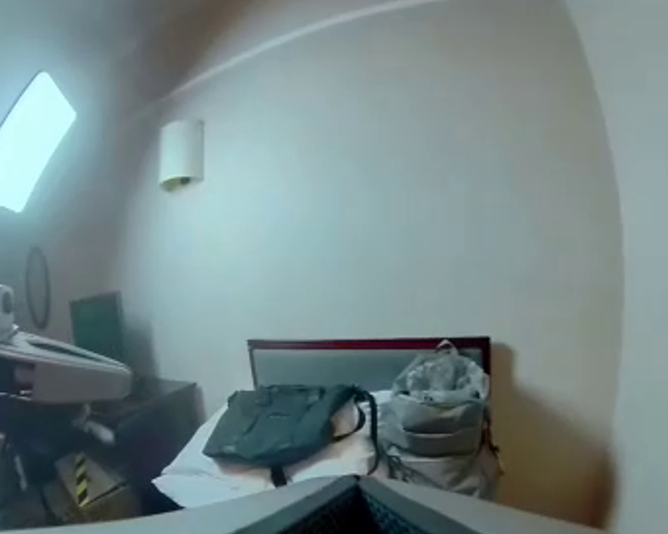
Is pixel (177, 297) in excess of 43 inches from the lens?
yes
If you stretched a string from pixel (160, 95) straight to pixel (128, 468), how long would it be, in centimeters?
about 187.4 centimeters
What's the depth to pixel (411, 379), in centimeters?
about 76.4 centimeters
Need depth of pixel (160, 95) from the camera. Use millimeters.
about 1498 millimeters
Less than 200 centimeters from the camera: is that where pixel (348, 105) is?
yes
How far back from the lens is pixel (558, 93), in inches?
about 30.7 inches
